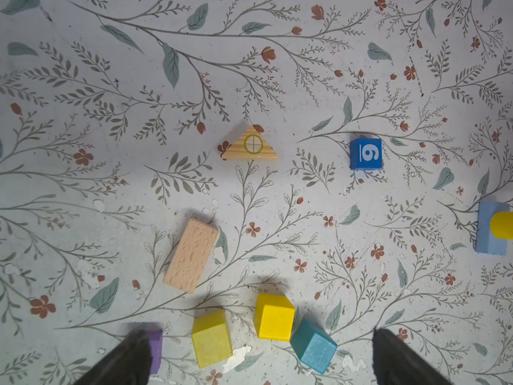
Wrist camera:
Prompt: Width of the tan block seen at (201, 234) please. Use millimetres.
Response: 29 mm

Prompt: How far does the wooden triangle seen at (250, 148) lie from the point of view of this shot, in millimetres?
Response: 229 mm

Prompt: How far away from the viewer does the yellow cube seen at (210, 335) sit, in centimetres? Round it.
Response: 21 cm

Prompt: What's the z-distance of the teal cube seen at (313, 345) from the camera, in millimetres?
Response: 224 mm

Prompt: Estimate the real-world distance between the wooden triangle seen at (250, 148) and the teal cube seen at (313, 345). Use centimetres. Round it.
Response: 19 cm

